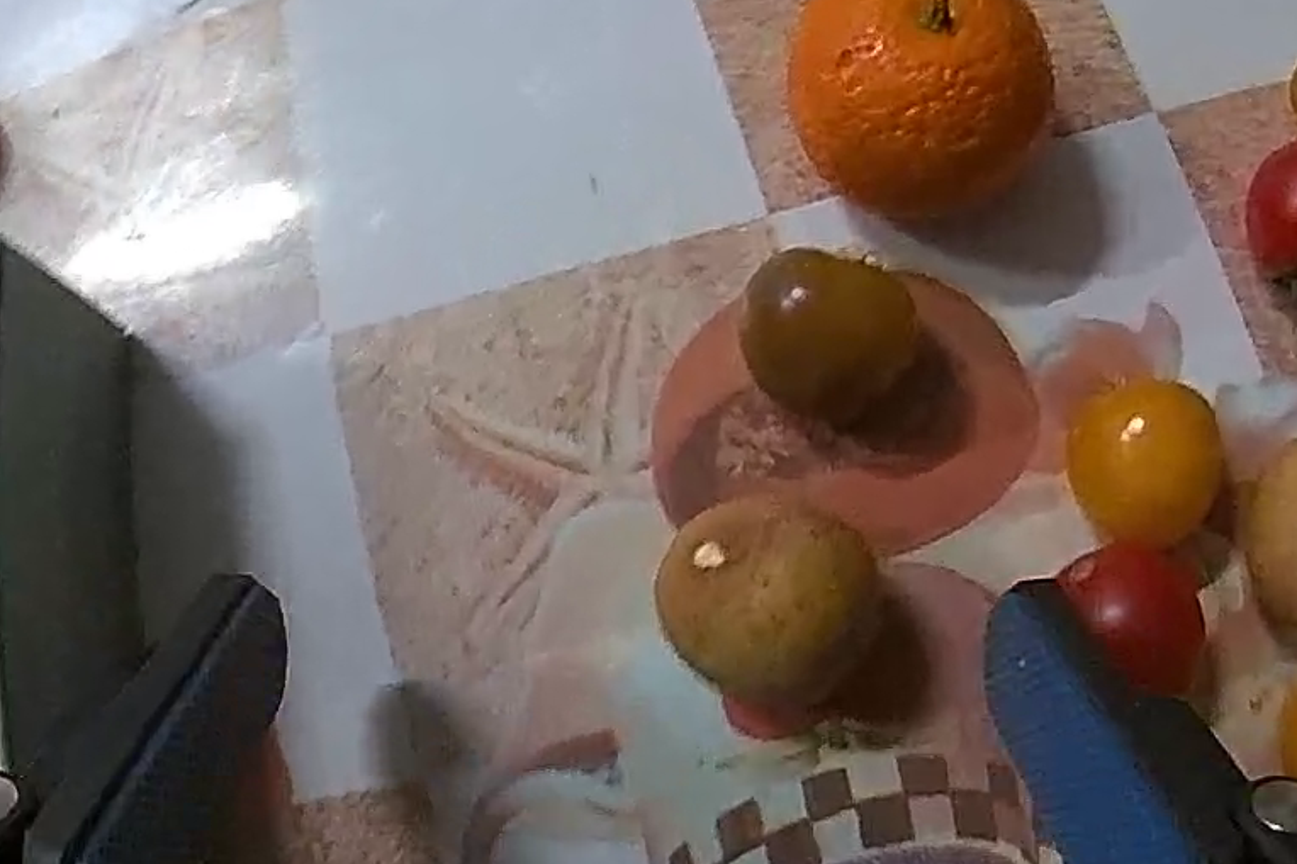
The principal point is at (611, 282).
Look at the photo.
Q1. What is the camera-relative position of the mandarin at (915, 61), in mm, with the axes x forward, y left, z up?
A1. [122, -35, 30]

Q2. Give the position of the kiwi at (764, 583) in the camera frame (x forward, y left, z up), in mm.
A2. [110, -15, -30]

